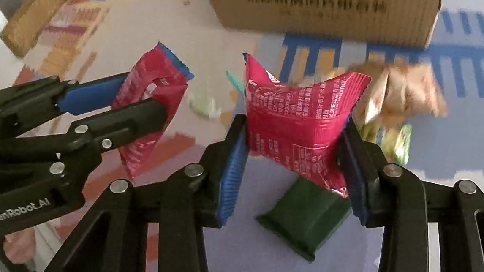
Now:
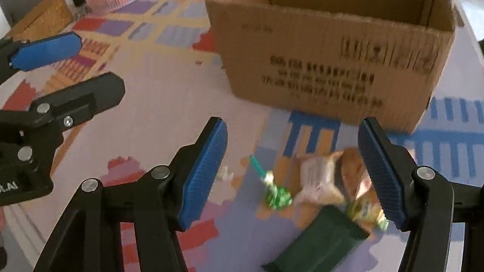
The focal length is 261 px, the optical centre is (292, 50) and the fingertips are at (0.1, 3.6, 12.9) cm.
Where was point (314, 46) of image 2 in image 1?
out of view
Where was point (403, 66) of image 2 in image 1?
out of view
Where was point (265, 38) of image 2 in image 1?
out of view
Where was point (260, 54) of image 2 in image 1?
out of view
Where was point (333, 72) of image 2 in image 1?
out of view
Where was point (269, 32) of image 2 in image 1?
out of view
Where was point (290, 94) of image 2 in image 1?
[280, 11]
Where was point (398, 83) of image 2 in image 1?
out of view
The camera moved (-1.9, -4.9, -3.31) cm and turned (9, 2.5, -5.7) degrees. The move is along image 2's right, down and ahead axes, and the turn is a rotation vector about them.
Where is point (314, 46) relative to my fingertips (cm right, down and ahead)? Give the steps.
In image 1: out of view, so can't triangulate
Depth ≈ 22.6 cm
Right of the camera = (x - centre x) × depth / focal length = (314 - 292) × 22.6 / 261 = 1.9 cm
Down from the camera = (y - centre y) × depth / focal length = (46 - 50) × 22.6 / 261 = -0.3 cm
Offset = (right, down, depth) - fingertips = (1.9, -0.3, 22.6) - (0.1, 3.6, 12.9) = (1.8, -3.9, 9.7) cm
Between the fingers? no
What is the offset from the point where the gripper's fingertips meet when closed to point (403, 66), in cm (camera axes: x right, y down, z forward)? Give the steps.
In image 1: out of view, so can't triangulate
Depth ≈ 20.4 cm
Right of the camera ≈ 9.3 cm
Down from the camera ≈ 1.3 cm
Offset = (right, down, depth) - fingertips = (9.3, 1.3, 20.4) - (0.1, 3.6, 12.9) = (9.2, -2.3, 7.5) cm
Between the fingers? no
